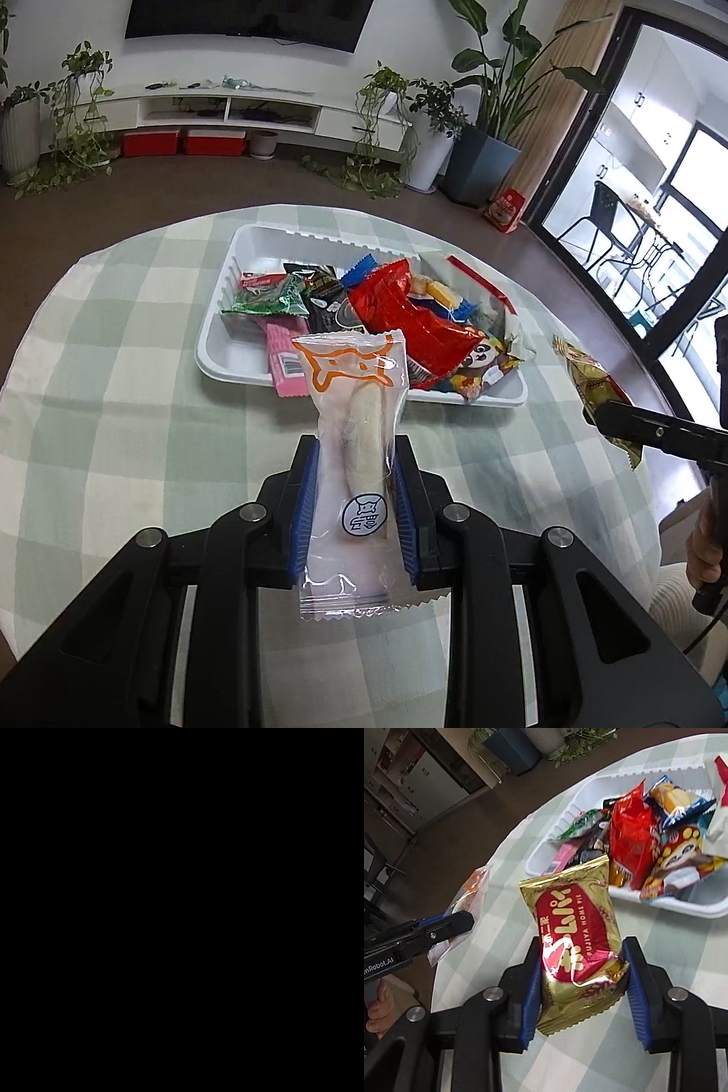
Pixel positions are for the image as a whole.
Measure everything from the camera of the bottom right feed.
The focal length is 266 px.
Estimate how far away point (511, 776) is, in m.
2.88
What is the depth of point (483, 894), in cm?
22.0
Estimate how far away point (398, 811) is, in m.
4.41
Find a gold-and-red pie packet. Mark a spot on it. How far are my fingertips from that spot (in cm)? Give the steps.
Where the fingertips would meet: pixel (586, 950), depth: about 12.9 cm
Gold-and-red pie packet: pixel (576, 945), depth: about 9.4 cm
Forward = object depth - fingertip depth = 9.4 - 12.9 = -3.5 cm
Right of the fingertips: about -0.4 cm
Down from the fingertips: about -1.2 cm
Straight-line distance = sqrt(forward^2 + right^2 + down^2) = sqrt((-3.5)^2 + (-0.4)^2 + (-1.2)^2) = 3.7 cm
